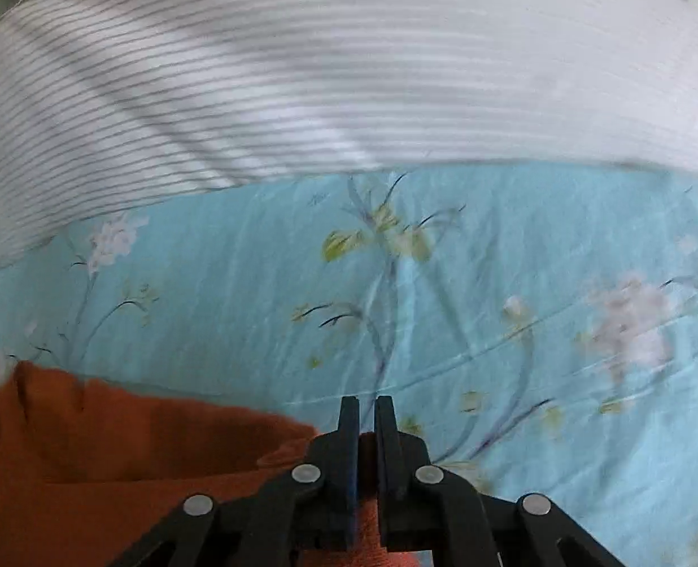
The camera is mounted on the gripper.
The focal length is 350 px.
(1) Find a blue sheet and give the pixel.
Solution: [564, 312]
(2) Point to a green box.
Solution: Not found
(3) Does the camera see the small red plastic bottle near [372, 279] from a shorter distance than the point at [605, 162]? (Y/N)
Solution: Not visible
